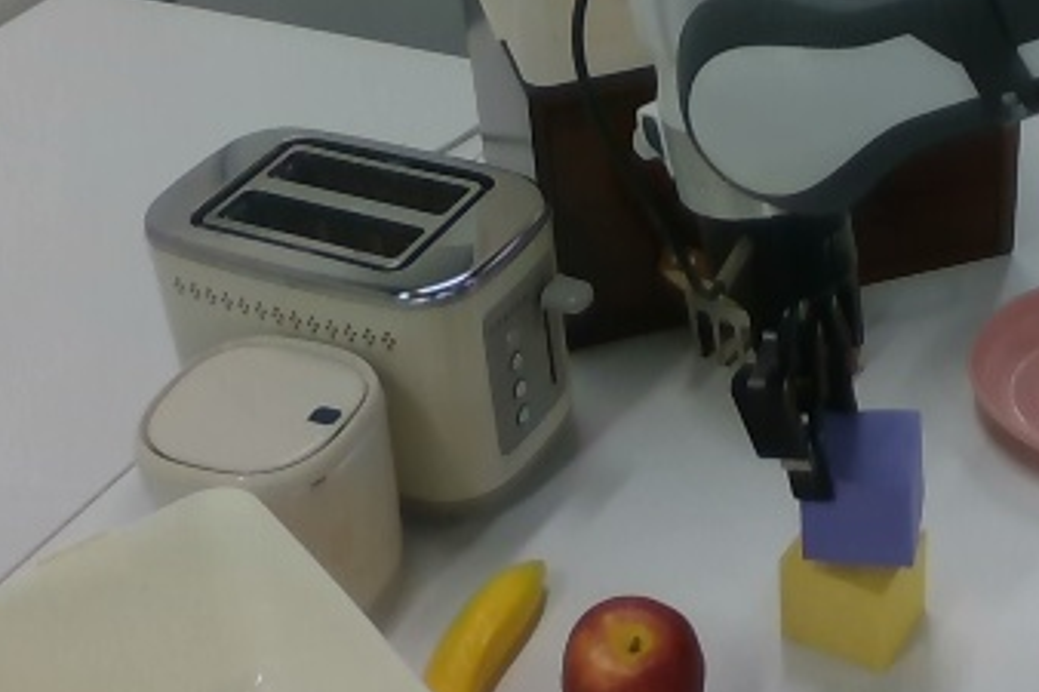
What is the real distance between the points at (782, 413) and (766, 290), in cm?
6.0
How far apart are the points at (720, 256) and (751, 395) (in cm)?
6.9
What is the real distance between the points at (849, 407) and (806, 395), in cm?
7.3
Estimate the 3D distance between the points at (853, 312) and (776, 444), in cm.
10.2
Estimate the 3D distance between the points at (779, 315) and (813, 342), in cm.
3.3
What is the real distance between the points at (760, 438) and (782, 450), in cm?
1.6
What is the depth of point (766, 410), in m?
0.915
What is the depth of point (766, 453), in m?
0.941
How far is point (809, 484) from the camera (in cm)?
96.7
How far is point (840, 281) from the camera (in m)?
0.919
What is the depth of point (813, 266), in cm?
90.6
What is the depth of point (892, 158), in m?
0.728
